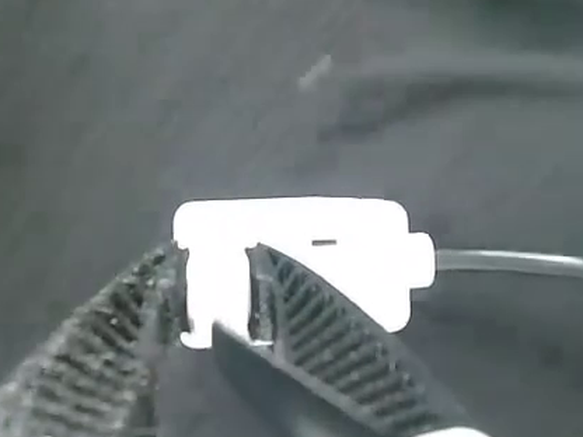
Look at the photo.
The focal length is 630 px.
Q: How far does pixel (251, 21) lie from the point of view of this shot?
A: Looks like 167 mm.
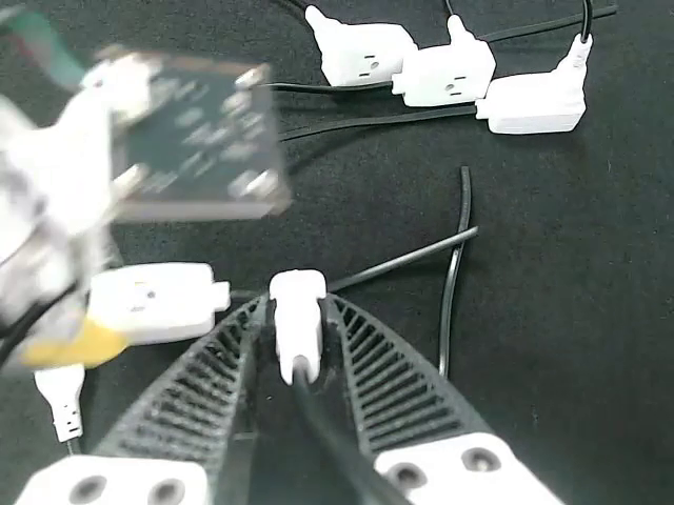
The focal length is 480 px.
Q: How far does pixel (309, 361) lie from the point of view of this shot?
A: Looks like 120 mm.
